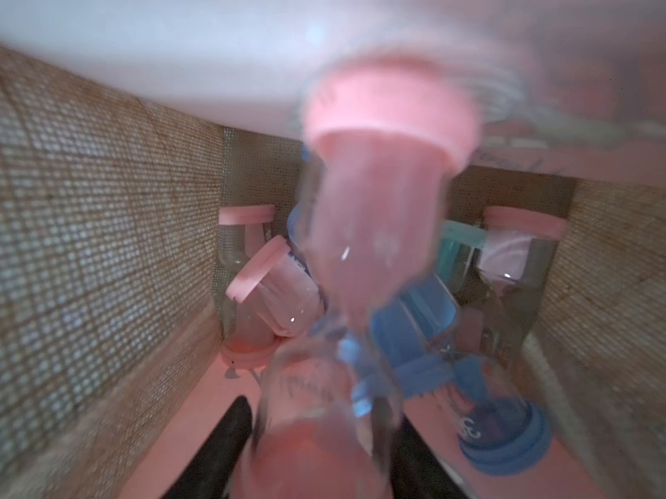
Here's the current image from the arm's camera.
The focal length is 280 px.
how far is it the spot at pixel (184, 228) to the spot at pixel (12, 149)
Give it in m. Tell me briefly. Around 0.082 metres.
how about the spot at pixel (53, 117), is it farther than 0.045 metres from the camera Yes
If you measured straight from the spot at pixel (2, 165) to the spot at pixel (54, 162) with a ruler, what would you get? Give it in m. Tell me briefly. About 0.012 metres, straight-line.
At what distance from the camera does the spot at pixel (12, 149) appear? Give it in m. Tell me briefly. 0.060 metres.
